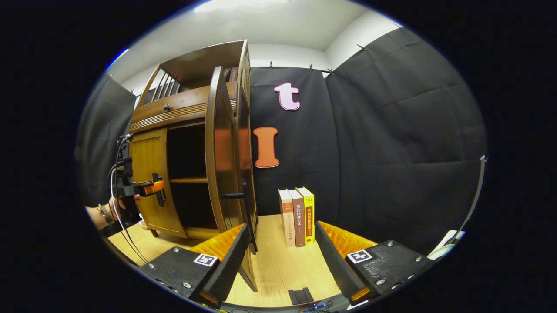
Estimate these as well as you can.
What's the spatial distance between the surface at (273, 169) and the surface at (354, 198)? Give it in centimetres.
That's roughly 66.0 centimetres.
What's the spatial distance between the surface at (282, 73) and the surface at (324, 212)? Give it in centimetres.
That's roughly 140.7 centimetres.
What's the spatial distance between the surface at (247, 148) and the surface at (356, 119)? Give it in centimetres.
That's roughly 77.3 centimetres.
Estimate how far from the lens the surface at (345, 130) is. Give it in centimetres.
Close to 97.0 centimetres.
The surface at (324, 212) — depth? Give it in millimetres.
It's about 1026 millimetres away.
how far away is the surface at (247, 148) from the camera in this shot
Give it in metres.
Roughly 0.640 metres.
